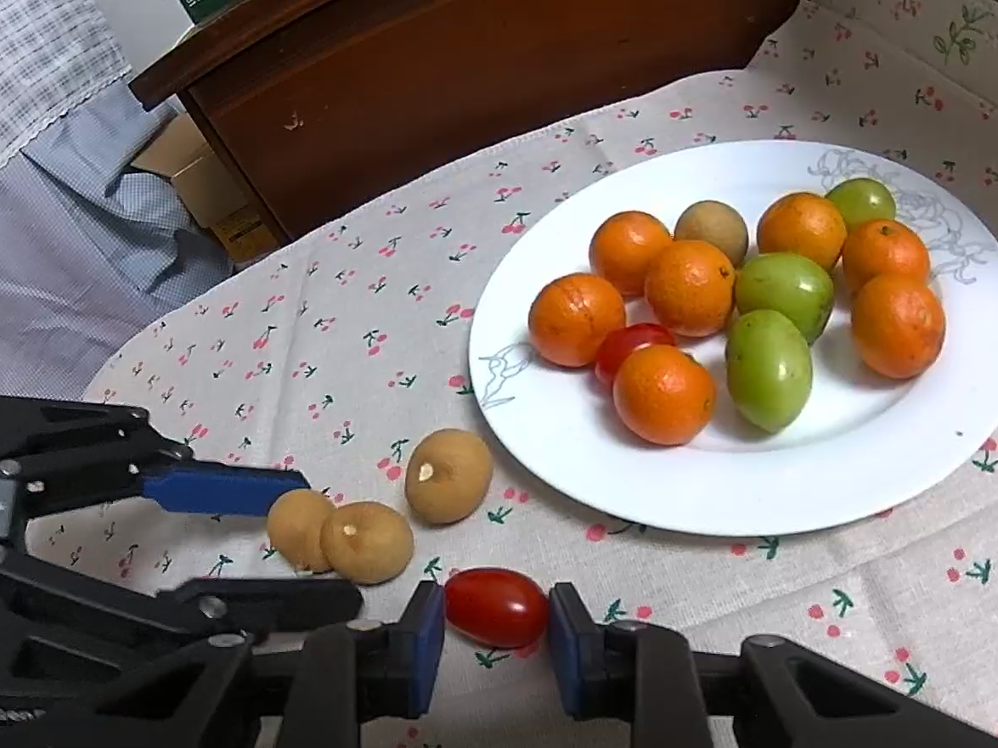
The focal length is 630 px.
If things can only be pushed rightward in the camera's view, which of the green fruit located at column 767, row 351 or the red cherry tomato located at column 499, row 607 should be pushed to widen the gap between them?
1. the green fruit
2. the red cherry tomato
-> 1
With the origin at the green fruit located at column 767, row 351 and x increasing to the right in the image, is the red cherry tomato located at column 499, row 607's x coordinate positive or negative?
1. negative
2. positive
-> 1
